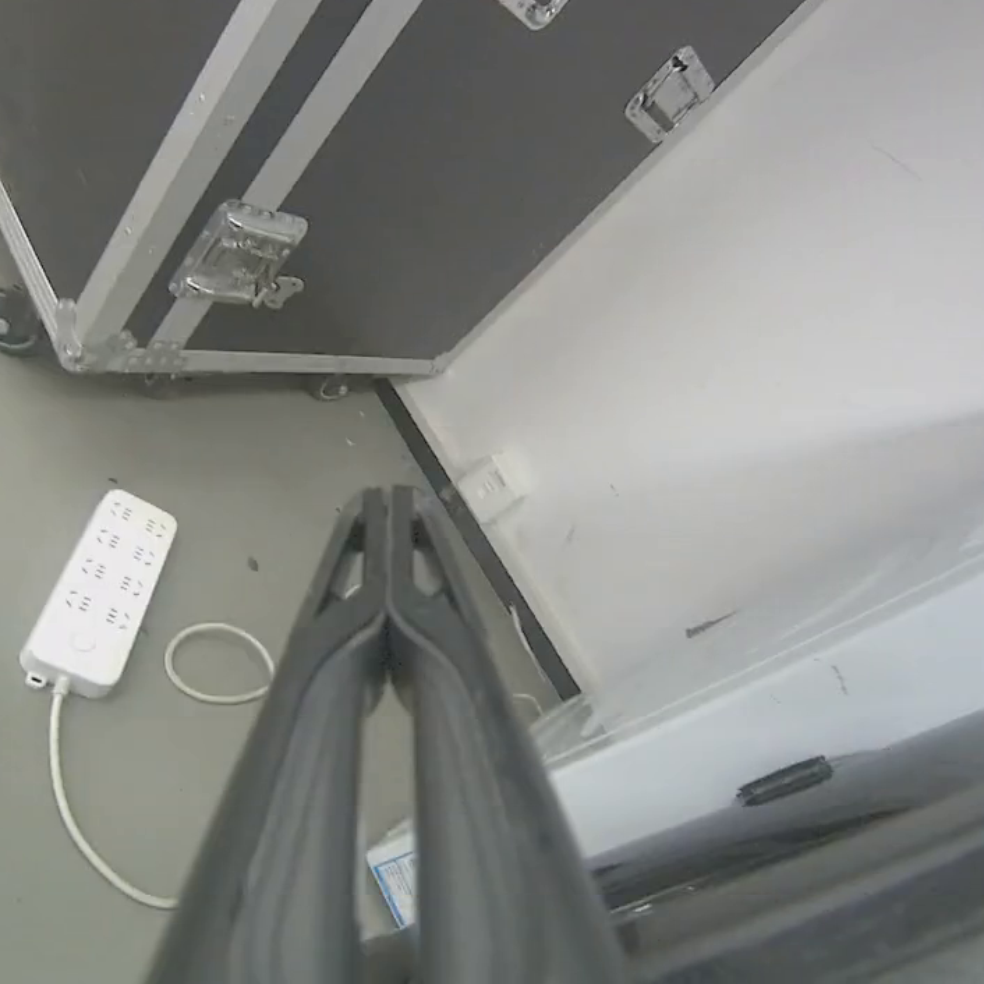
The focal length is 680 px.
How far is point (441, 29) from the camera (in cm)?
73.7
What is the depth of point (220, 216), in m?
0.79
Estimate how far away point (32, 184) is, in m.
0.89
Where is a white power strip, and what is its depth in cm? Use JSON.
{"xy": [102, 595], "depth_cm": 76.3}
